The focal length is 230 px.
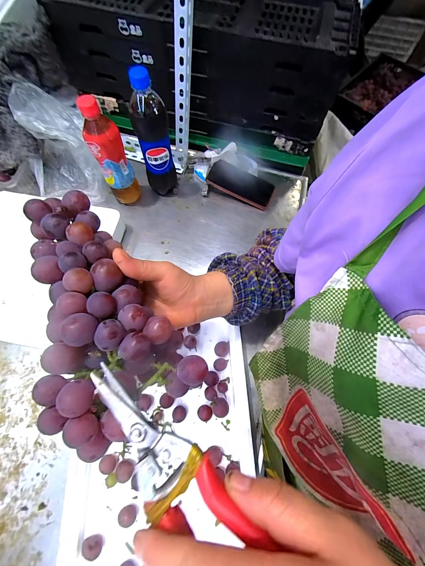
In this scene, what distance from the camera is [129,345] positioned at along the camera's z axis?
187 mm

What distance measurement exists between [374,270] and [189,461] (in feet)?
0.586

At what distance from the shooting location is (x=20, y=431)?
1.291 feet

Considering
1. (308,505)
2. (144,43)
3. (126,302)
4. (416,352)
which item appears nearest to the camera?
(308,505)

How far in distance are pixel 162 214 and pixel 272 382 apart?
45.5cm

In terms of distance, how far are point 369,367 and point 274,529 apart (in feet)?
0.357

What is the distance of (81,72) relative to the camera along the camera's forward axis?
1.747ft

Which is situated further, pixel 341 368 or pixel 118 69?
pixel 118 69

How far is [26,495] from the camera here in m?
0.363

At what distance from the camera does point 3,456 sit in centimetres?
38.0

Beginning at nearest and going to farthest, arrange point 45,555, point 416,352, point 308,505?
point 308,505 → point 416,352 → point 45,555

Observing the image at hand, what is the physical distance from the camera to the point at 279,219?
1.871ft

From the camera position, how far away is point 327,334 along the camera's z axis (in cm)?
19.5

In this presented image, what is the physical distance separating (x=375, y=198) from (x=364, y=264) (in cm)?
4.8

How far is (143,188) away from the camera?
591mm

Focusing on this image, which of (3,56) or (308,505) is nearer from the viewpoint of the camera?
(308,505)

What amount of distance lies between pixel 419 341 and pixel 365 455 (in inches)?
3.67

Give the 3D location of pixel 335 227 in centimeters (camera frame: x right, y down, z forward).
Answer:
(10.1, -4.6, 19.3)

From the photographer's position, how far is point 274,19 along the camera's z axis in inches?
17.67

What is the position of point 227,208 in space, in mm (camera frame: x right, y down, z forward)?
(36, -185, 581)

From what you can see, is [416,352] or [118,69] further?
[118,69]

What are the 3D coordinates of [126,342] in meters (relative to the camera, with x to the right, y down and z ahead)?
(-0.069, 0.048, 0.189)

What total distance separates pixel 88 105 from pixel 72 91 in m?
0.343
